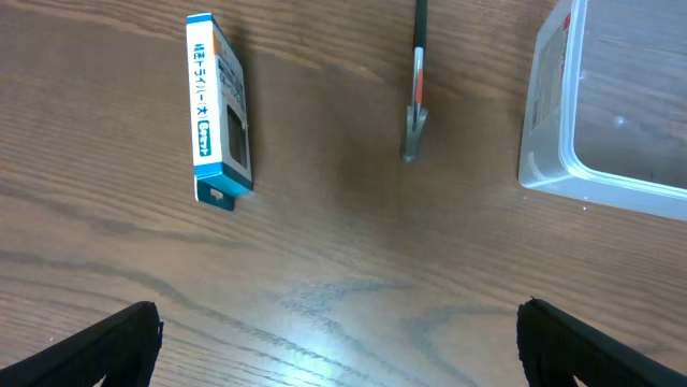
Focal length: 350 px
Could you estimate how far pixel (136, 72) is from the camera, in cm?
Looks like 34.9 cm.
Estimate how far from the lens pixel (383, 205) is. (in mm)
Somewhere near 316 mm.
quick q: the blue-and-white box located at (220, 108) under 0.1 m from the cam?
no
